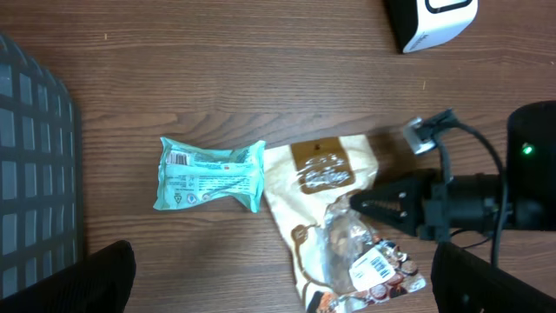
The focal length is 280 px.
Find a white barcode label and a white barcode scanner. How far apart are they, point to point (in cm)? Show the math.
White barcode label: at (371, 269), depth ≈ 36.6 cm
White barcode scanner: at (429, 21), depth ≈ 34.7 cm
Offset in the image plane ≈ 32.2 cm
Depth offset = 36.6 − 34.7 = 1.9 cm
Straight-line distance = √(offset in the image plane² + depth offset²) = √(32.2² + 1.9²) = 32.3 cm
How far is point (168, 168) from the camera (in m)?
0.321
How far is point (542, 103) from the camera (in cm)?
23.6
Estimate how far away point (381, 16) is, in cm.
40.6
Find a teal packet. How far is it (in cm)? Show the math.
Position in the image: (203, 175)
Opposite edges: (158, 173), (263, 177)
Apparent span = √((263 − 158)² + (177 − 173)²) = 105 px
Actual span ≈ 12.2 cm
Distance from the camera = focal length × actual span / apparent span = 280 × 12.2 / 105 = 32.5 cm
